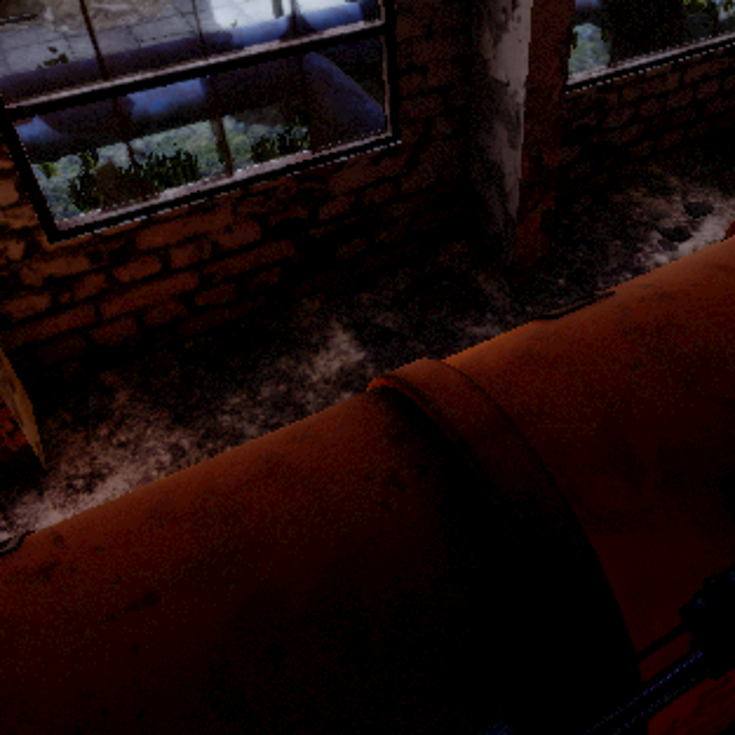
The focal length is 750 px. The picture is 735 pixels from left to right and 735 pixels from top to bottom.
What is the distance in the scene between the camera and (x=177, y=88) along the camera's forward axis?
28.2 feet

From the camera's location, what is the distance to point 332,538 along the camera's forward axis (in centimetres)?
289

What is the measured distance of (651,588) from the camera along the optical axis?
296 centimetres

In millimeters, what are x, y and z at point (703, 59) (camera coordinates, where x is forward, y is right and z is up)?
(7323, 3541, 3248)

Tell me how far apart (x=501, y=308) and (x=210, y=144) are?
5.30m

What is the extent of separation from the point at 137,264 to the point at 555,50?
3.66 metres

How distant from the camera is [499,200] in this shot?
665 cm

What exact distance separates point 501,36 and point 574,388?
3569 millimetres

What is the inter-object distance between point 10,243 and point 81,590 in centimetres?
350

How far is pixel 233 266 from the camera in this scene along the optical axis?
21.3 feet

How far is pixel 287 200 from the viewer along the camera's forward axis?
6289 mm

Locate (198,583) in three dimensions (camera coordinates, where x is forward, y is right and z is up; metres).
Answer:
(2.82, -0.58, -0.74)

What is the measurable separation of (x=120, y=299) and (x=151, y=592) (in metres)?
3.88

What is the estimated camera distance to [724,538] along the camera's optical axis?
3055 millimetres

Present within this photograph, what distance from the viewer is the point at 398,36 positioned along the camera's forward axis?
225 inches

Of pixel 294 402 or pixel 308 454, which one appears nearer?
pixel 308 454

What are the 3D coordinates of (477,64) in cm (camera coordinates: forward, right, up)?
(608, 94, 258)

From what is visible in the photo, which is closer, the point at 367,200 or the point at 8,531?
the point at 8,531

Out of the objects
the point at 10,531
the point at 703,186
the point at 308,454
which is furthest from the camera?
the point at 703,186

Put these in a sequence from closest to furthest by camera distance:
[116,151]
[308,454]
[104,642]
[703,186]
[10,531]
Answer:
[104,642], [308,454], [10,531], [703,186], [116,151]

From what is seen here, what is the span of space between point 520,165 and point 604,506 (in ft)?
12.6

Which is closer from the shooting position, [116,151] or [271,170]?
[271,170]

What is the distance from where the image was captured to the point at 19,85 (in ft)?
29.1
